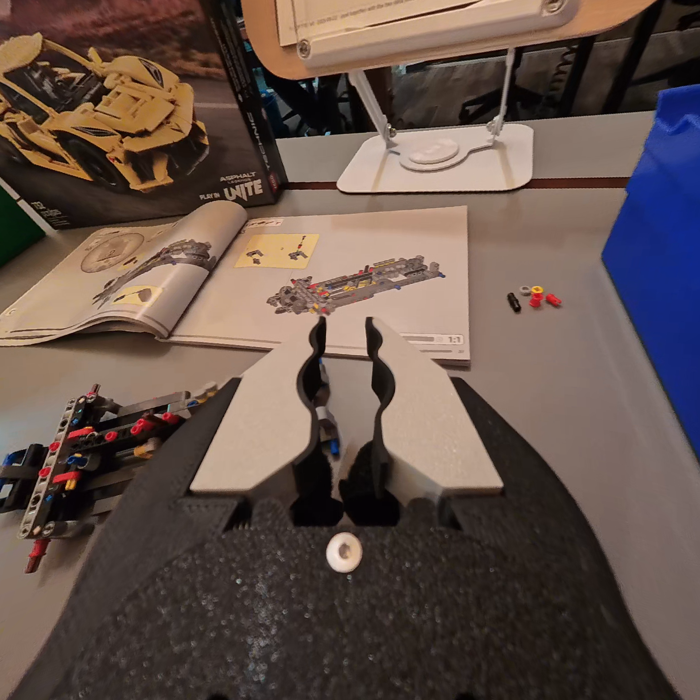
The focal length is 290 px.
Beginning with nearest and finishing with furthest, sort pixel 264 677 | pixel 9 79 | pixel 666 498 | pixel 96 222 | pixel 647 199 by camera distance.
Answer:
pixel 264 677 < pixel 666 498 < pixel 647 199 < pixel 9 79 < pixel 96 222

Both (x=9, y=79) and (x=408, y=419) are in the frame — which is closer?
(x=408, y=419)

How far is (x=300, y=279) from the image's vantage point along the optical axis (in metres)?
0.284

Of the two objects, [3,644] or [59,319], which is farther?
[59,319]

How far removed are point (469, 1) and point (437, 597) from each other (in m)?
0.345

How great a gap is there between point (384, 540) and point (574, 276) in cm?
26.1

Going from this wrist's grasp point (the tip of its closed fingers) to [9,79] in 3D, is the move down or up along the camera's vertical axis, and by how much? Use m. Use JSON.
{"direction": "up", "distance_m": 0.272}

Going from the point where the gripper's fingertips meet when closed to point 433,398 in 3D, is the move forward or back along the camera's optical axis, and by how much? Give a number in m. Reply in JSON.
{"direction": "back", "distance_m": 0.066}

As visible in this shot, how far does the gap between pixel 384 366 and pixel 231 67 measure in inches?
14.57

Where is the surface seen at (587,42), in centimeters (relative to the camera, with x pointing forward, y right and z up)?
(118.7, 96.1, 124.3)

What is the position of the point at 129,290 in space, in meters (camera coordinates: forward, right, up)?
(0.268, -0.202, 0.054)

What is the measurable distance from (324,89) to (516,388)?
8.463ft

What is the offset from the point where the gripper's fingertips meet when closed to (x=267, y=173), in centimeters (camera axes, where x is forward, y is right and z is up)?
(21.2, -10.2, 20.3)

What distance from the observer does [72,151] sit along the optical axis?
0.364 metres

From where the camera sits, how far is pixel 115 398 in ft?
0.793

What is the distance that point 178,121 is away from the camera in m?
0.324

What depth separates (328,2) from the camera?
24.7 cm

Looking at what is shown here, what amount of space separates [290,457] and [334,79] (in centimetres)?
269.1

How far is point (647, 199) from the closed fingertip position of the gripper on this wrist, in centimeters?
19.6

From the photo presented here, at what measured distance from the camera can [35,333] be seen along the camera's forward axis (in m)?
0.309

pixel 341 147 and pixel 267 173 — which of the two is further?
pixel 341 147

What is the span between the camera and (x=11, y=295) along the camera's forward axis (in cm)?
37.4

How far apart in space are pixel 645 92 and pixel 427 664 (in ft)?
9.473

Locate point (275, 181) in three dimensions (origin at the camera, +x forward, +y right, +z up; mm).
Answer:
(387, -99, 223)

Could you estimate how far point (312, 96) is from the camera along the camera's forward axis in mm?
2062

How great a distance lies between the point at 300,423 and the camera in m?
0.079

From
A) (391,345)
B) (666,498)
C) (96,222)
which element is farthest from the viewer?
(96,222)
